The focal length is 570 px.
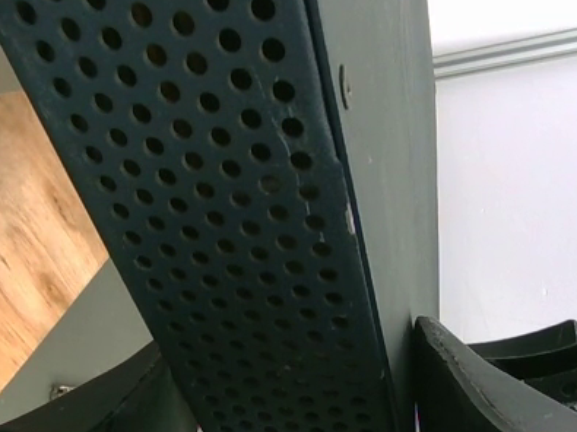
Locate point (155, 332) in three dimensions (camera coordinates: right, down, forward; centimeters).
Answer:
(-2.4, 2.1, 10.3)

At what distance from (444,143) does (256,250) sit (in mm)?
885

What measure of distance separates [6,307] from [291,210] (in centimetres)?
37.7

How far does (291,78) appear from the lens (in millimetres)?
71

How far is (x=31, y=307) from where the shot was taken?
0.42 meters

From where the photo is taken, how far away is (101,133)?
8.1 centimetres

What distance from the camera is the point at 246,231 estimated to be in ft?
0.28

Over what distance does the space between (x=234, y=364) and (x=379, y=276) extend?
3.2cm

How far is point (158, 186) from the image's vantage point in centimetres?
8.4

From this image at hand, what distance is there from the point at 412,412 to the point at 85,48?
3.91 inches

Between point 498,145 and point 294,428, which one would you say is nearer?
point 294,428

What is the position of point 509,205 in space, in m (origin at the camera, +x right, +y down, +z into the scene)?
(0.341, -0.017, 0.876)

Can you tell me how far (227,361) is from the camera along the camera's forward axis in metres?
0.10

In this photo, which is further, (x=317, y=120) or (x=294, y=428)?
(x=294, y=428)

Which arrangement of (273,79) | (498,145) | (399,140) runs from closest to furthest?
(273,79)
(399,140)
(498,145)

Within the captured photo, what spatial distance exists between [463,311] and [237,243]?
0.84 metres

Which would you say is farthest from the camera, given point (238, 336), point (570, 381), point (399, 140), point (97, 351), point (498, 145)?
point (498, 145)

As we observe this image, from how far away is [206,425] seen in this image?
0.12 m

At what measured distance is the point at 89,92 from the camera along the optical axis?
7.7 cm

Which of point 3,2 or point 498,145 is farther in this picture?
point 498,145

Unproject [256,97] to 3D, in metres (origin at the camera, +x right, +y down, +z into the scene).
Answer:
(-0.004, -0.015, 0.073)

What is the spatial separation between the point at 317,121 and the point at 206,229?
0.082 feet

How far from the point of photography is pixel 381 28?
12.7 cm
